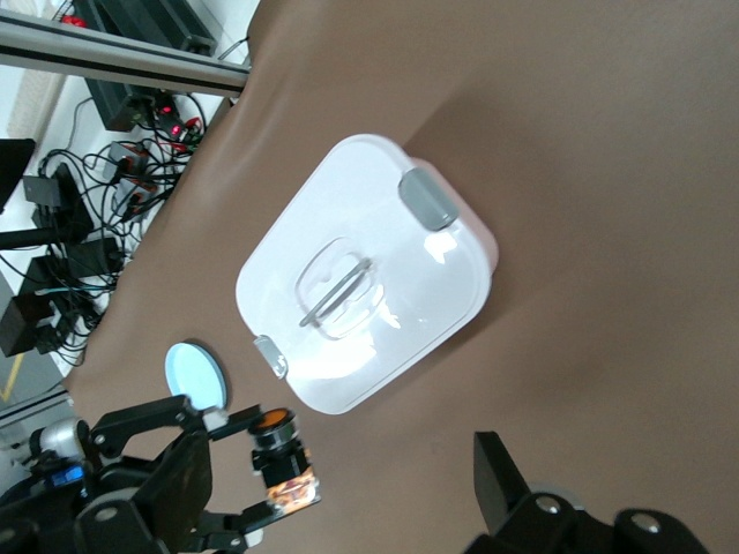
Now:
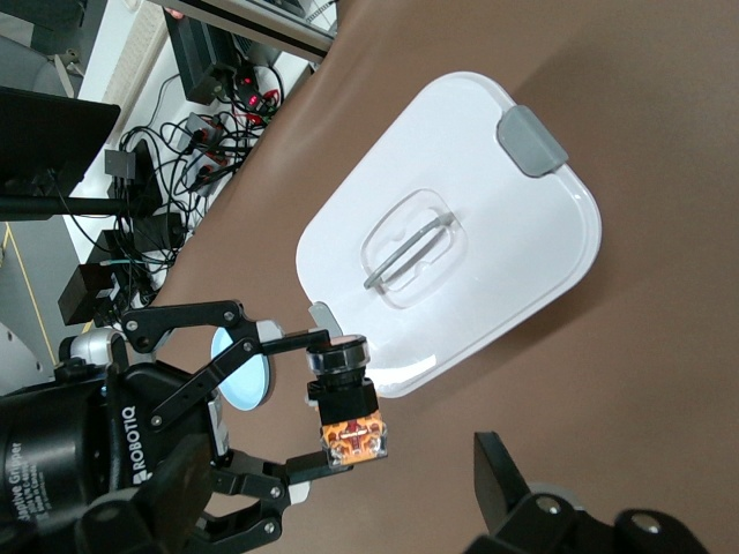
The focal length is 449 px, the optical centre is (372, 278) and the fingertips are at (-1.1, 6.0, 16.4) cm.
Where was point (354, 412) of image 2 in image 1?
[290, 474]
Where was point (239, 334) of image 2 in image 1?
[190, 427]
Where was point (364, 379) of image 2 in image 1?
[296, 445]
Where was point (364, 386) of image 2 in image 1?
[296, 451]
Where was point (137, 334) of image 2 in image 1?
[106, 445]
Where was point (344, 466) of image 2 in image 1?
[287, 514]
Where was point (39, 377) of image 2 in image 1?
[17, 473]
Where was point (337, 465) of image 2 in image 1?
[281, 514]
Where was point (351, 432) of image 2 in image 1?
[289, 488]
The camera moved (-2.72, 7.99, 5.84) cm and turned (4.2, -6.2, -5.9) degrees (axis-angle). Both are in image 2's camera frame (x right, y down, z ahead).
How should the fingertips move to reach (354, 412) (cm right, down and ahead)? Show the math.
Same point in image 1: (290, 474)
Lens distortion: small
Without the rotation = (290, 474) rotated by (-4.2, 6.2, 5.9) degrees = (316, 504)
Parallax in y = 504 - 412 = 92 px
Pixels from centre = 504 - 278 = 226 px
Depth = (focal length · move down - pixels from centre · move ahead) / parallax = (449 · 7.99 - 226 · 5.84) / 92 = (3587.51 - 1319.84) / 92 = 2267.67 / 92 = 24.6 cm
Right of the camera = (x - centre x) · depth / focal length = (354 - 372) · 24.6 / 449 = -1.0 cm
Down from the camera = (y - centre y) · depth / focal length = (412 - 278) · 24.6 / 449 = 7.3 cm
Offset = (right, down, depth) - fingertips = (-1.0, 7.3, 24.6) - (-1.1, 6.0, 16.4) = (0.1, 1.3, 8.2) cm
Between the fingers? no
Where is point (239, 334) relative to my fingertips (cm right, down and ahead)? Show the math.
Same point in image 1: (190, 427)
Lens distortion: small
Without the rotation = (190, 427) rotated by (-4.2, 6.2, 5.9) degrees = (225, 441)
Parallax in y = 441 - 334 = 107 px
Pixels from centre = 441 - 278 = 163 px
Depth = (focal length · move down - pixels from centre · move ahead) / parallax = (449 · 7.99 - 163 · 5.84) / 107 = (3587.51 - 951.92) / 107 = 2635.59 / 107 = 24.6 cm
Right of the camera = (x - centre x) · depth / focal length = (239 - 372) · 24.6 / 449 = -7.3 cm
Down from the camera = (y - centre y) · depth / focal length = (334 - 278) · 24.6 / 449 = 3.1 cm
Offset = (right, down, depth) - fingertips = (-7.3, 3.1, 24.6) - (-1.1, 6.0, 16.4) = (-6.2, -2.9, 8.2) cm
Between the fingers? no
